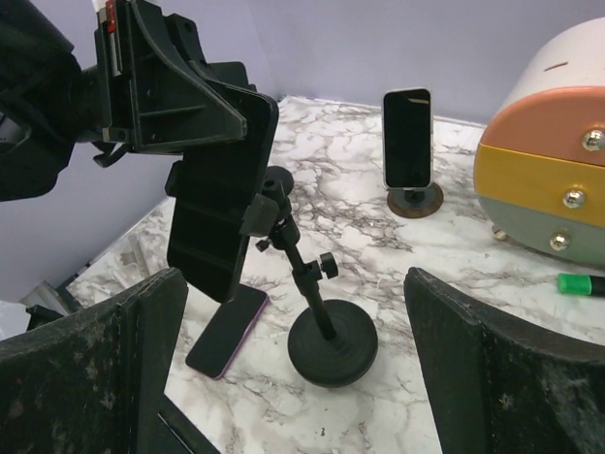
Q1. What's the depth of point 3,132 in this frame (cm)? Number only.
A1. 31.3

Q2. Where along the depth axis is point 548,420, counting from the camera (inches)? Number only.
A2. 2.4

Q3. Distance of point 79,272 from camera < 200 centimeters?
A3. yes

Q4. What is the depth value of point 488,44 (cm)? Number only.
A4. 63.6

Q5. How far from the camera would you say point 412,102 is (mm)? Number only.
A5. 557

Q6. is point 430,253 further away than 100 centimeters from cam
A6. no

